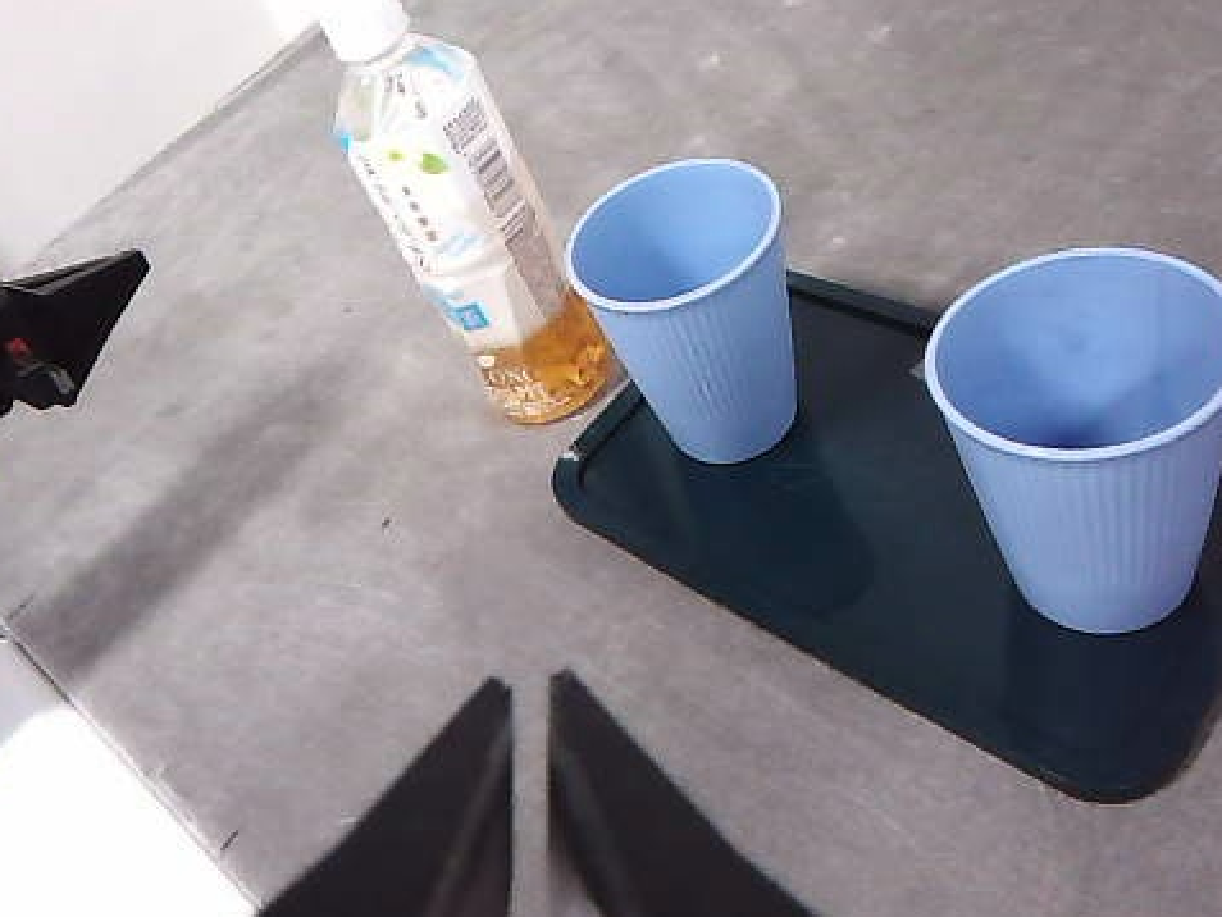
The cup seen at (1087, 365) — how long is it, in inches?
Around 4.6 inches long.
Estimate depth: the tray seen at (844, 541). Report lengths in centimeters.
44.2 centimeters, roughly.
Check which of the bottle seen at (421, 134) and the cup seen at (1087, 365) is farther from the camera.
The farther one is the bottle.
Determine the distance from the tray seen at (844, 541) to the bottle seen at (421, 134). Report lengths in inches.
It comes to 9.0 inches.
